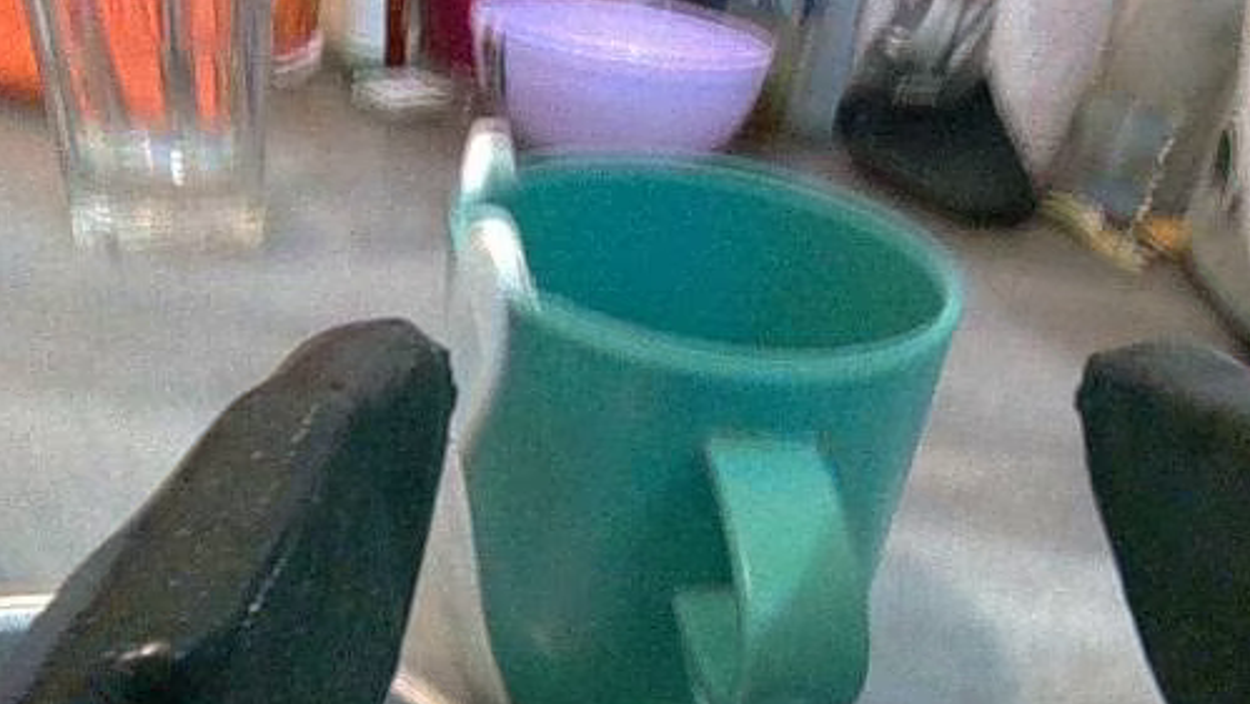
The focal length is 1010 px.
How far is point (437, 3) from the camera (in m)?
0.549
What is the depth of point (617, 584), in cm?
14.1
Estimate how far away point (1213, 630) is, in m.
0.079
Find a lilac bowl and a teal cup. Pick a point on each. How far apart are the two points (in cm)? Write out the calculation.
Lilac bowl: at (619, 71), depth ≈ 41.1 cm
Teal cup: at (715, 494), depth ≈ 13.2 cm
Gap in the image plane ≈ 14.0 cm
Depth gap = 41.1 - 13.2 = 27.9 cm
Distance = √(gap in the image plane² + depth gap²) = √(14.0² + 27.9²) = 31.2 cm
